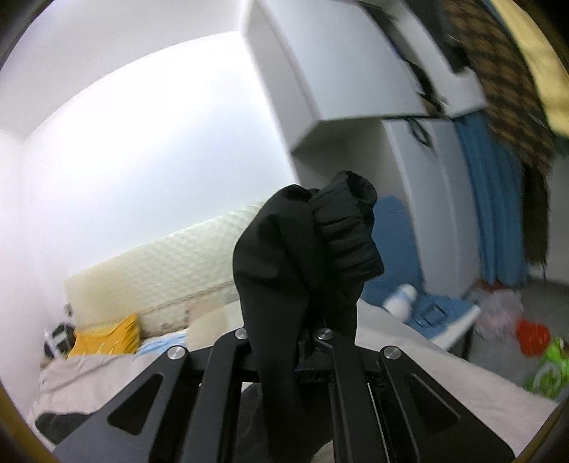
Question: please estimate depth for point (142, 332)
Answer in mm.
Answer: 1029 mm

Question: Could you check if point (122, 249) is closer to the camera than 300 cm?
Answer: Yes

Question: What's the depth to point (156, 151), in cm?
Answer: 110.5 cm

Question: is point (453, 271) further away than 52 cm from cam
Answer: Yes

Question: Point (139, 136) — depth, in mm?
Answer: 1070 mm

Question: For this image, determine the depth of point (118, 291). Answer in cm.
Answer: 101.6 cm

